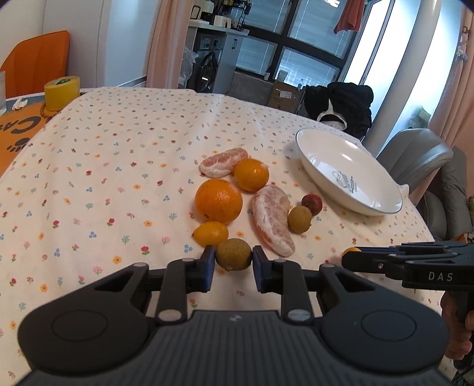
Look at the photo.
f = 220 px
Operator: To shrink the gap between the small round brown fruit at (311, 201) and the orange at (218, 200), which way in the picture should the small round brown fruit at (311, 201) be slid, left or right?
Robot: Left.
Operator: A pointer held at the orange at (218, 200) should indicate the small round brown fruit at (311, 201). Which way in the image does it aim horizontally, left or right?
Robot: Right.
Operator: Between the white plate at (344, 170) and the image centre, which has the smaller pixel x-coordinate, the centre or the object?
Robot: The centre.
